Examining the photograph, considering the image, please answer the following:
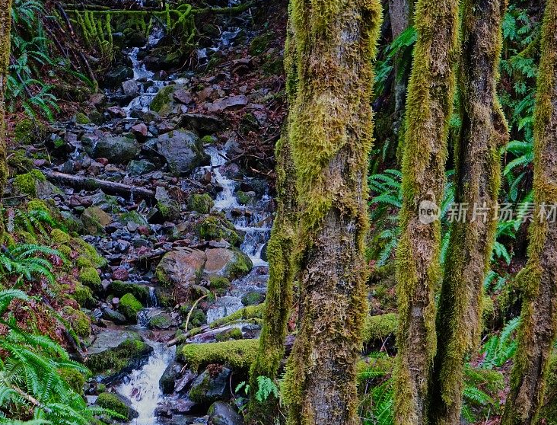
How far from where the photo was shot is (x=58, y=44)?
47.6ft

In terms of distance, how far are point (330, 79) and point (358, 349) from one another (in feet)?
4.01

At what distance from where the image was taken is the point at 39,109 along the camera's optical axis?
40.7ft

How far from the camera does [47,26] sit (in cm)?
1451

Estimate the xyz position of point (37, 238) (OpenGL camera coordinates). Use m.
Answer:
(-3.40, -0.36, -7.67)

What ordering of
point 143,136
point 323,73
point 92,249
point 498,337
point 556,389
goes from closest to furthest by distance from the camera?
point 323,73
point 556,389
point 498,337
point 92,249
point 143,136

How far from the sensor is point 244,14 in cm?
1869

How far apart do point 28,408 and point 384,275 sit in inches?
180

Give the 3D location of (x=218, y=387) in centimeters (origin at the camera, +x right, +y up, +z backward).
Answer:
(-68, -196, -609)

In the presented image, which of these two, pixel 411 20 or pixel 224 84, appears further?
pixel 224 84

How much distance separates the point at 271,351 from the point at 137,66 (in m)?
13.1

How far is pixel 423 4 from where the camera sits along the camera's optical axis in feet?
10.5

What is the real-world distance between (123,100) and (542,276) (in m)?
12.6

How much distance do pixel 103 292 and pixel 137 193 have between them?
3111 millimetres

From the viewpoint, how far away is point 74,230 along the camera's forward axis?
9.12 metres

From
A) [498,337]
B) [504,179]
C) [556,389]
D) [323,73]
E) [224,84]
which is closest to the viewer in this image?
[323,73]

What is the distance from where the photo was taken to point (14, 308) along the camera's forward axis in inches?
215

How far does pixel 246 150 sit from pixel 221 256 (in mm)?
4038

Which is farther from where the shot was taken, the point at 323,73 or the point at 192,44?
the point at 192,44

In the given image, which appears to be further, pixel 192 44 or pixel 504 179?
pixel 192 44

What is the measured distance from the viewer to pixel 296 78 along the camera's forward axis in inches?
188

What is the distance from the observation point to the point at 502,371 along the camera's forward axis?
215 inches

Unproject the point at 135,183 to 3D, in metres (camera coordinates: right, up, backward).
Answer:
(-2.91, 0.58, -11.06)
